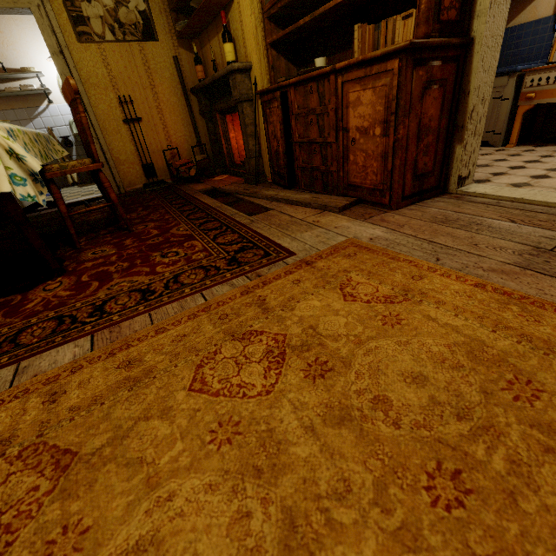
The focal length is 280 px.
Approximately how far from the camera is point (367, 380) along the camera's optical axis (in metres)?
0.79

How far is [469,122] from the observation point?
1.92 m

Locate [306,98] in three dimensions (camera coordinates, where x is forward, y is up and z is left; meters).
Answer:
(2.40, 1.55, -0.24)

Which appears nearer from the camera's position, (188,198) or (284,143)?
(284,143)

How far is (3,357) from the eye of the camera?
3.67 feet

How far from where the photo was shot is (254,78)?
301 centimetres

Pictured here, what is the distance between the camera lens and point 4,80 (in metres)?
5.00

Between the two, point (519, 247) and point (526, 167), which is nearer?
point (519, 247)

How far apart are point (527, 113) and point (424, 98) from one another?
9.76 ft

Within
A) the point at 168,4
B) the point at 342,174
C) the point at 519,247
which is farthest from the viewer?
the point at 168,4

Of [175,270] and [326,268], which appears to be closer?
[326,268]

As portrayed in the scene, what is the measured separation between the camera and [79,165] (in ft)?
6.77

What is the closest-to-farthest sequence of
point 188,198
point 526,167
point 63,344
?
1. point 63,344
2. point 526,167
3. point 188,198

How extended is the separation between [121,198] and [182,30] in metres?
2.24

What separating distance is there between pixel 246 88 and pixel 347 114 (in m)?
1.60

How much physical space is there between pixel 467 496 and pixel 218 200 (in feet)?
10.0

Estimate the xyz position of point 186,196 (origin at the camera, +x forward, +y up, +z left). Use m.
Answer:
(3.34, 0.98, 1.10)

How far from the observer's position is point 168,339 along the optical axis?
1069 mm

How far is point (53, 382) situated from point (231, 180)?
349cm

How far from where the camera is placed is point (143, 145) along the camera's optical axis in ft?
13.7

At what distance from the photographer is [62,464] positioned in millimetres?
700

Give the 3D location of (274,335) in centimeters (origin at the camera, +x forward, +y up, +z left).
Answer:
(101, -21, 1)

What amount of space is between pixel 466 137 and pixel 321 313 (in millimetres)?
1846
